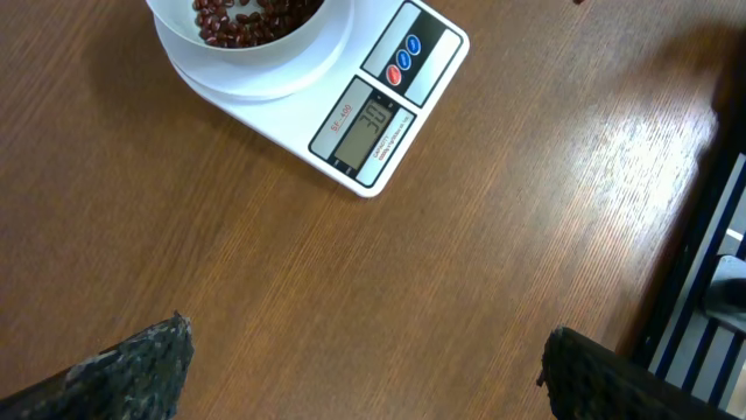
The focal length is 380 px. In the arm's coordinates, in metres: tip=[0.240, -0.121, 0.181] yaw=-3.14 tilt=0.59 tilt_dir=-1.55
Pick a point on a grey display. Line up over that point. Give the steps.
Grey display: pixel (364, 128)
Spot straight below the gripper: (374, 289)
Offset right in the image ≈ -0.009 m
Offset up in the image ≈ 0.118 m
Image right, in the arm's axes = (cos(yaw), sin(yaw)) = (cos(-3.14), sin(-3.14)) = (-1.000, -0.002)
Image up, in the arm's axes = (-sin(yaw), cos(yaw)) = (0.002, -1.000)
Move = offset right × image right + offset up × image up = -0.009 × (-1.000, -0.002) + 0.118 × (0.002, -1.000) = (0.009, -0.118) m
New position = tip + move = (0.240, -0.121) + (0.009, -0.118) = (0.249, -0.239) m
Distance to move = √(0.009² + (-0.118)²) = 0.118 m
Lined up before the move (within 0.02 m)? 0.118 ≥ 0.02, so no
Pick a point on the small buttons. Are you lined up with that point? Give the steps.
Small buttons: pixel (401, 61)
Spot straight below the gripper: (374, 289)
Offset right in the image ≈ 0.019 m
Offset up in the image ≈ 0.171 m
Image right, in the arm's axes = (cos(yaw), sin(yaw)) = (cos(-3.14), sin(-3.14)) = (-1.000, -0.002)
Image up, in the arm's axes = (-sin(yaw), cos(yaw)) = (0.002, -1.000)
Move = offset right × image right + offset up × image up = 0.019 × (-1.000, -0.002) + 0.171 × (0.002, -1.000) = (-0.019, -0.171) m
New position = tip + move = (0.240, -0.121) + (-0.019, -0.171) = (0.221, -0.292) m
Distance to move = √((-0.019)² + (-0.171)²) = 0.172 m
Lined up (within 0.02 m)? 0.172 ≥ 0.02, so no
